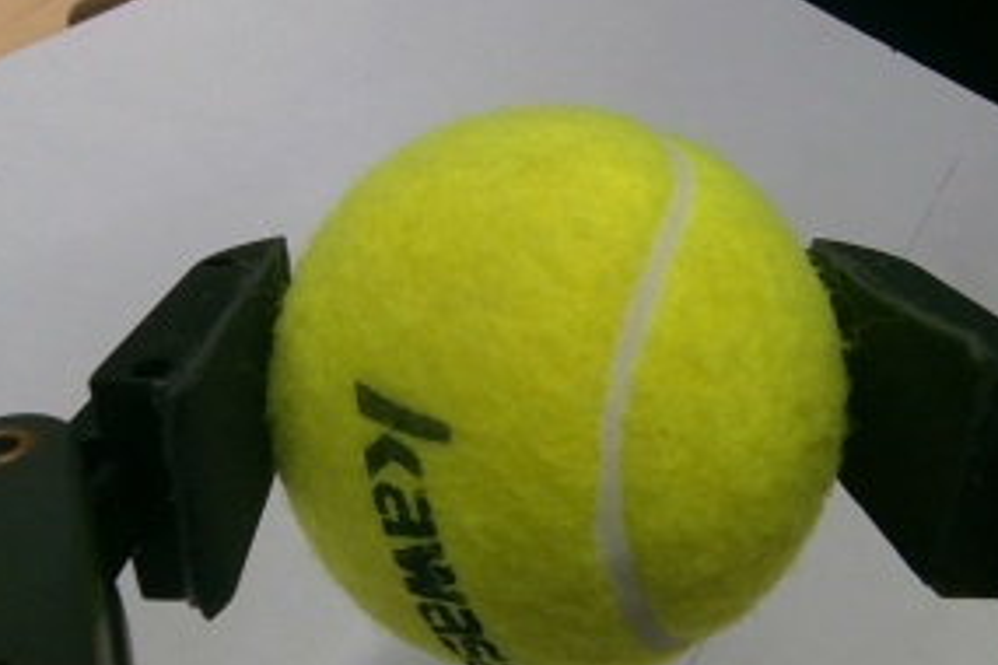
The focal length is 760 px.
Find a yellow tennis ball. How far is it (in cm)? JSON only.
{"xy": [562, 383], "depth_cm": 6.9}
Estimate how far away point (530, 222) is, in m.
0.072
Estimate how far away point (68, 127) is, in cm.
25.2
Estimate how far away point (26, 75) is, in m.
0.261
